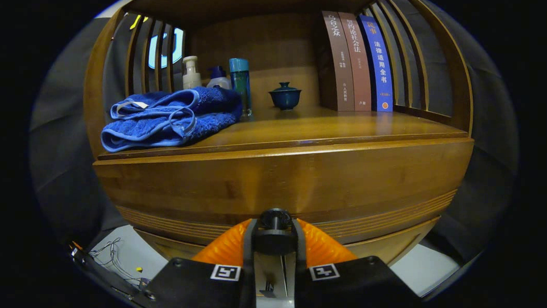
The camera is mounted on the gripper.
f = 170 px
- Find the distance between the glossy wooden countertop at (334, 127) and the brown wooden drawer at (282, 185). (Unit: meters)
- 0.088 m.
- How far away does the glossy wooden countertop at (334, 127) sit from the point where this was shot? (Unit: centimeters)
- 16.2 cm.
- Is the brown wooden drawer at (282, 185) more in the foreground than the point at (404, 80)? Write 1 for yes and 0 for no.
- 1
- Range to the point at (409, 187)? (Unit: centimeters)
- 12.2 cm.
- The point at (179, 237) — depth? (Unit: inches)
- 6.2 in.
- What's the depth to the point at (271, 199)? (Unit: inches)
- 5.2 in.
